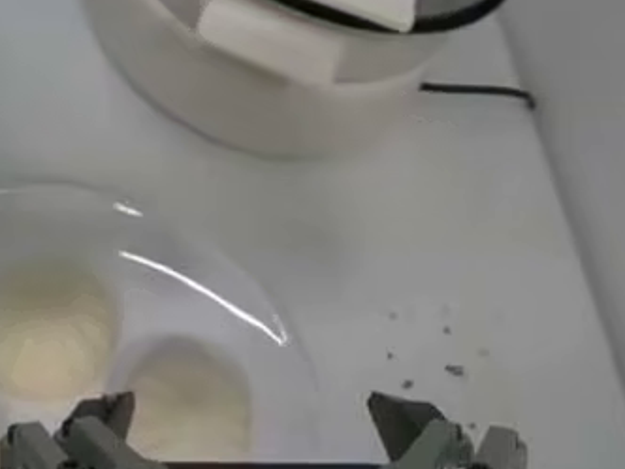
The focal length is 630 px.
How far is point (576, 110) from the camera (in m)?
0.542
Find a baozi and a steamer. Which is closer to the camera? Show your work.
Baozi: at (49, 328), depth ≈ 36.6 cm
Steamer: at (313, 25), depth ≈ 32.5 cm
Depths: 32.5 < 36.6
Answer: steamer
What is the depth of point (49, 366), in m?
0.359
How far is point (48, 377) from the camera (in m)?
0.356
